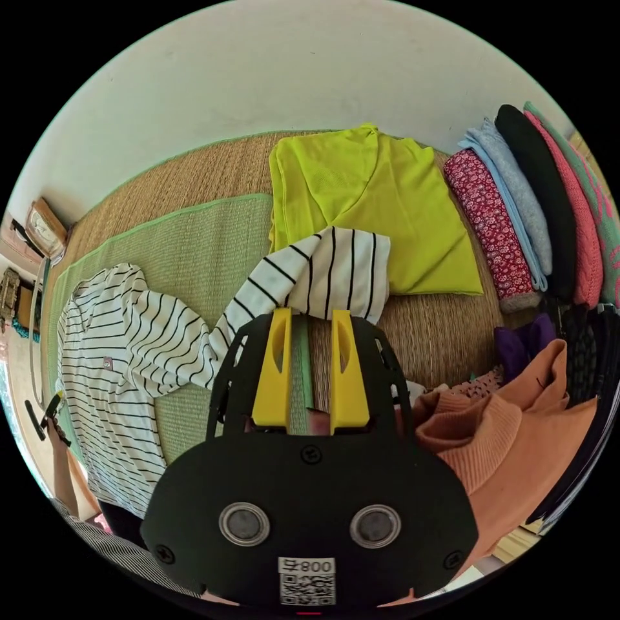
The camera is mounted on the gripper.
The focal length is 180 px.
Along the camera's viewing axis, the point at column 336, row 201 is 19.9 centimeters out.
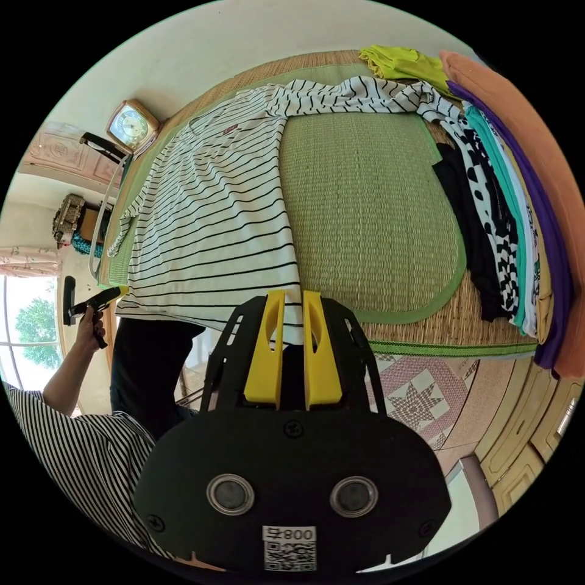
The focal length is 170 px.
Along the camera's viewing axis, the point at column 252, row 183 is 21.8 centimeters out.
